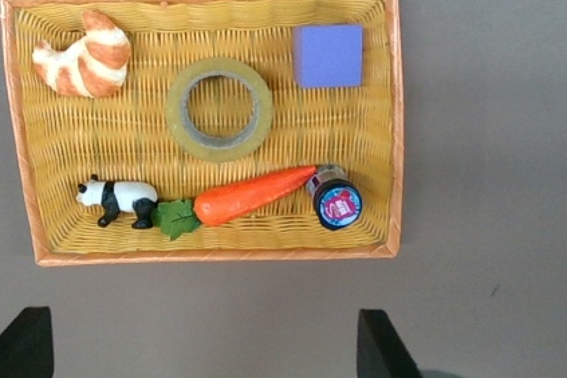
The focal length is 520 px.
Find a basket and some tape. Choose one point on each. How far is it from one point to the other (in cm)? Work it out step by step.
Basket: pixel (70, 138), depth ~ 59.5 cm
Tape: pixel (211, 148), depth ~ 55.7 cm
Offset in the image plane ~ 16.4 cm
Depth offset = 59.5 - 55.7 = 3.8 cm
Total distance = sqrt(offset in the image plane**2 + depth offset**2) = sqrt(16.4**2 + 3.8**2) = 16.8 cm
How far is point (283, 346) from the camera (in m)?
0.656
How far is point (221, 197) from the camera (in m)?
0.584
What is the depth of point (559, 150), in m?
0.612
